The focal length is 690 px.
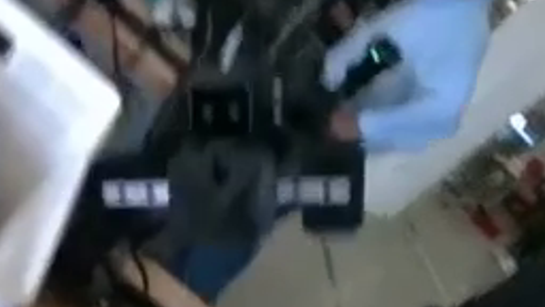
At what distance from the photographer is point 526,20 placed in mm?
5549

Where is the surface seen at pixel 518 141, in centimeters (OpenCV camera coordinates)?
(182.2, -6.0, 583.6)

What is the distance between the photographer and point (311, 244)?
4.606 metres

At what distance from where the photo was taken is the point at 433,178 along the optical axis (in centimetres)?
600.7

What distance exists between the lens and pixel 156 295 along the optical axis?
2.834 feet

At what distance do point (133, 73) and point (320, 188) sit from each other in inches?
50.74

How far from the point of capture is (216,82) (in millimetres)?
508

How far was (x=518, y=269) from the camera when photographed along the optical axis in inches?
30.81

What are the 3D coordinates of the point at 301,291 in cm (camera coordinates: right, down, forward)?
(15.0, 75.8, 386.7)

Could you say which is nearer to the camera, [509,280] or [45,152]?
[45,152]

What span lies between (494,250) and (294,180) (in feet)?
18.645

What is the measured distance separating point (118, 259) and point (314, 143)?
374mm

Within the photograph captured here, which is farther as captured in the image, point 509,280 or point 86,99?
point 509,280

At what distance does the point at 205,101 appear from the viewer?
1.654 feet

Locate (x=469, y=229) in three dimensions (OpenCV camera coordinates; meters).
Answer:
(1.558, 0.637, 6.048)

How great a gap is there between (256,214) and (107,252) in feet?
1.145

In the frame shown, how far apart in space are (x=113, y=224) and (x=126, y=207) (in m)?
0.022

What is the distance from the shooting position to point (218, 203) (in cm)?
46.6

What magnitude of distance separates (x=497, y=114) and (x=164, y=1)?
13.856 feet

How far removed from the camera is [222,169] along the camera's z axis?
1.572 feet
